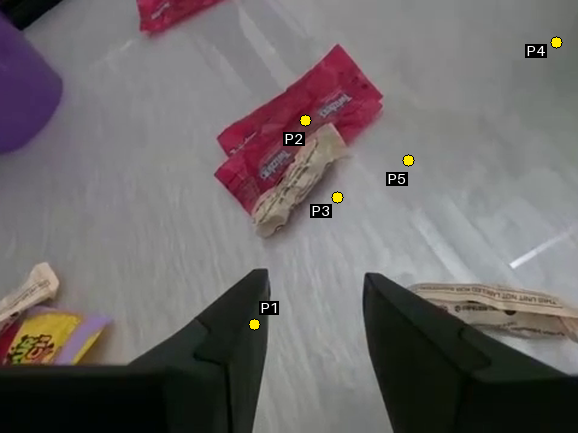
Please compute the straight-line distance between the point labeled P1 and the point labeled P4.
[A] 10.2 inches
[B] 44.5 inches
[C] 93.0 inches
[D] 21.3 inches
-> A
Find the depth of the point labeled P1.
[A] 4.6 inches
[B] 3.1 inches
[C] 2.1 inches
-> B
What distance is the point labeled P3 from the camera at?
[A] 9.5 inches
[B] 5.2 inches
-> A
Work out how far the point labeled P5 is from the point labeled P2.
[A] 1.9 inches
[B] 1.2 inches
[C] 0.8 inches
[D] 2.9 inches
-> D
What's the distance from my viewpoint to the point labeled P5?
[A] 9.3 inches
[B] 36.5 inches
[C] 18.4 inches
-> A
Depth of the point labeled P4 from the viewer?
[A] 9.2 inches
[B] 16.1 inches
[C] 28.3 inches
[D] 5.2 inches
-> A
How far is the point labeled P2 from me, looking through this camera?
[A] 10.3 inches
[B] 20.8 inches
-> A
